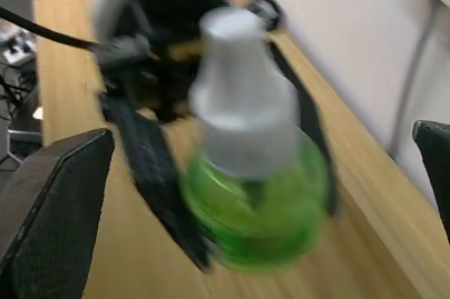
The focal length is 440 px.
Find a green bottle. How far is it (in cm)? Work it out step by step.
Location: (255, 182)
Edges: (192, 161), (298, 117)
Size in the image = √((298 − 192)² + (161 − 117)²) = 115 px
Physical size ≈ 3.4 cm
Distance = focal length × physical size ÷ size in the image = 440 × 3.4 ÷ 115 = 13.0 cm
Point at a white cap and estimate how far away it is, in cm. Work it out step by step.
Location: (245, 106)
Edges: (191, 107), (288, 81)
Size in the image = √((288 − 191)² + (107 − 81)²) = 100 px
Physical size ≈ 2.7 cm
Distance = focal length × physical size ÷ size in the image = 440 × 2.7 ÷ 100 = 11.9 cm
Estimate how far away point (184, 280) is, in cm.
30.4
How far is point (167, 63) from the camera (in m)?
0.174
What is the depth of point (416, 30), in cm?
31.4
